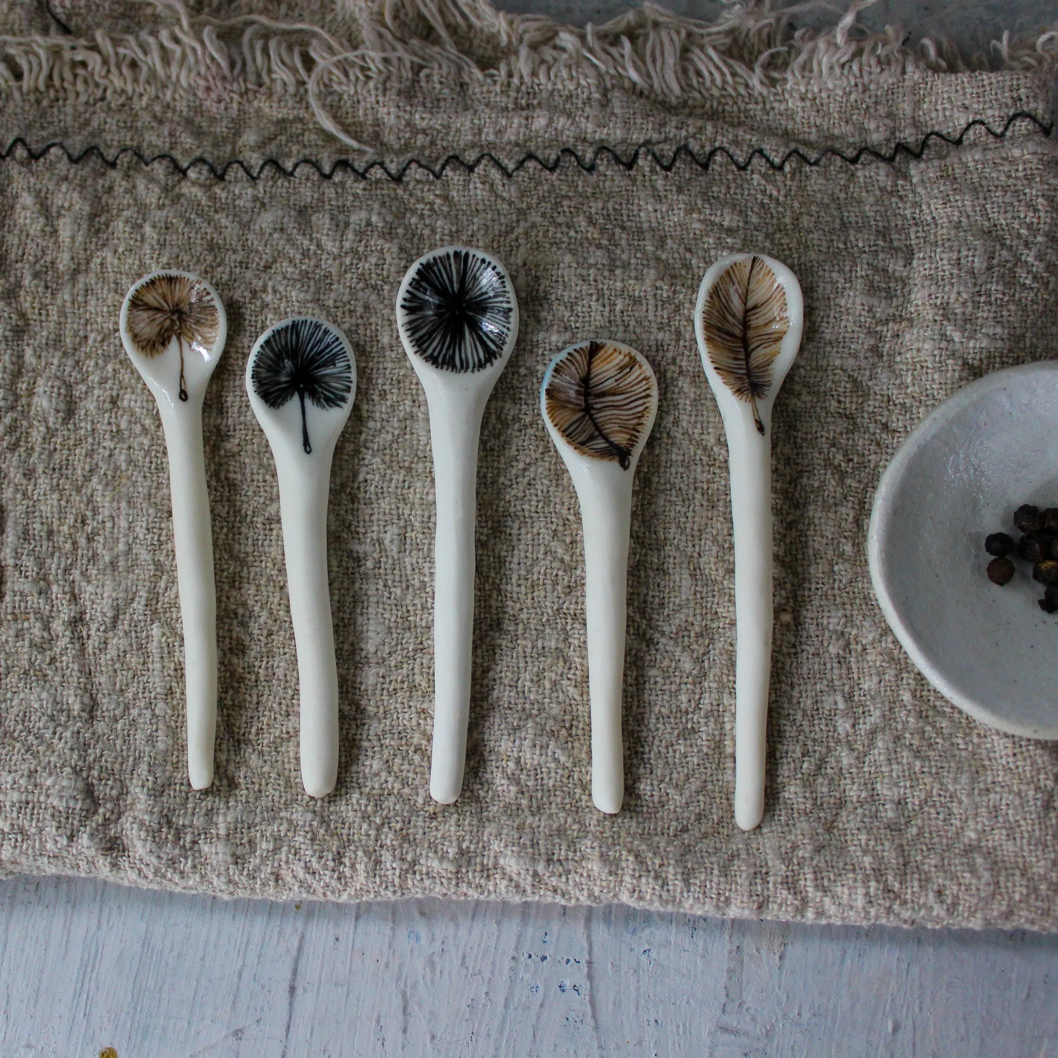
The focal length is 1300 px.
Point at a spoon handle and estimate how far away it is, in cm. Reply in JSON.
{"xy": [750, 615], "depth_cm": 23.5}
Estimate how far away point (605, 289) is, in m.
0.243
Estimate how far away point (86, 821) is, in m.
0.241
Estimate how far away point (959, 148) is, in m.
0.246
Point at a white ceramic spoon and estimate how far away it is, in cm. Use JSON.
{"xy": [745, 402], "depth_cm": 23.8}
